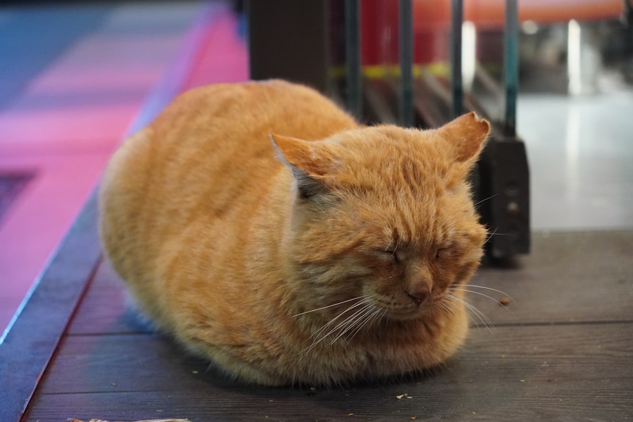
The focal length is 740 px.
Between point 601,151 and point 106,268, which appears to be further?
point 601,151

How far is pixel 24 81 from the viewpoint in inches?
216

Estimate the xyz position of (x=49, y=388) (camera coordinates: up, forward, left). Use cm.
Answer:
(-41, 171, 62)

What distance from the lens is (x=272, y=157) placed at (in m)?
1.83

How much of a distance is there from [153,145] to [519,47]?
3630 millimetres

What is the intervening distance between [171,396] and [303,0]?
1622 mm

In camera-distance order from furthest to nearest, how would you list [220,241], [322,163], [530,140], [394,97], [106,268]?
[530,140], [394,97], [106,268], [220,241], [322,163]

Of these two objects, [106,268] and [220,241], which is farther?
[106,268]

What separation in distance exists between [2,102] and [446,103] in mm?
3390

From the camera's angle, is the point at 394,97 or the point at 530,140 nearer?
the point at 394,97

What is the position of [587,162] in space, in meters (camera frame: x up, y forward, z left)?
(0.22, 3.42, -1.25)

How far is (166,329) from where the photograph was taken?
190 cm

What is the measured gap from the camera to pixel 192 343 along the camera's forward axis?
1730 millimetres

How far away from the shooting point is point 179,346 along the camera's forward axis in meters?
1.87

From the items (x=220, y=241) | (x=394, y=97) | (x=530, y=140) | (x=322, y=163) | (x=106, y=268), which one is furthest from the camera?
(x=530, y=140)

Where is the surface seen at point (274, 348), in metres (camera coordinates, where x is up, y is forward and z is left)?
(-0.30, 1.59, 0.09)

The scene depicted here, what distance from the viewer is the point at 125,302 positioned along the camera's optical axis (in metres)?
2.15

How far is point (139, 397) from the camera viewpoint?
165 centimetres

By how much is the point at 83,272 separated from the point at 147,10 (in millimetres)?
6727

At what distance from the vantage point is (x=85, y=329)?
1993 millimetres

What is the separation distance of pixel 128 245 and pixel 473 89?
1.73 m

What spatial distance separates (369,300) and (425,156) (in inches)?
12.2

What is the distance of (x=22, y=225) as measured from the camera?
309 cm
